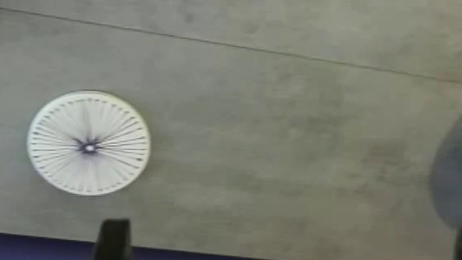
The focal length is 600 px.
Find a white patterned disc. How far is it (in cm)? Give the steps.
Location: (88, 132)
Edges: (27, 143), (149, 143)
Size in the image = 149 − 27 = 122 px
True size ≈ 10.6 cm
Depth = focal length × true size ÷ size in the image = 600 × 10.6 ÷ 122 = 52.1 cm
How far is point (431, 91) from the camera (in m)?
0.526
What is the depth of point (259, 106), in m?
0.524
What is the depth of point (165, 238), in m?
0.604
